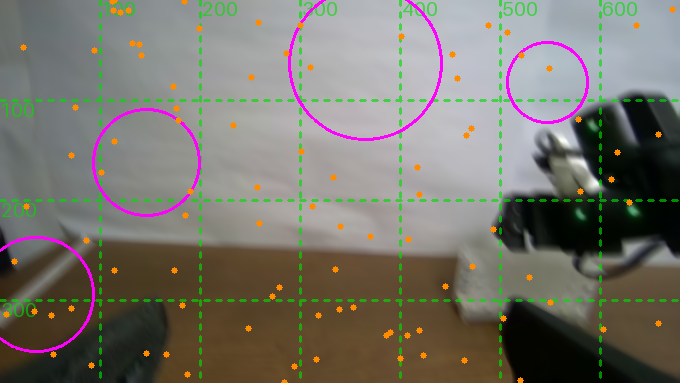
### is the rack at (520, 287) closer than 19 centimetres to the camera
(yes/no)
No

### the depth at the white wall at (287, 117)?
60.1 centimetres

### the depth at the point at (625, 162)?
29.5 centimetres

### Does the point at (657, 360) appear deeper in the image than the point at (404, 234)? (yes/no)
No

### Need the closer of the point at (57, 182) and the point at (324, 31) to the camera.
The point at (324, 31)

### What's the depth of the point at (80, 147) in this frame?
63.4 centimetres

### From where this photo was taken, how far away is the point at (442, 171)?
62.3 centimetres

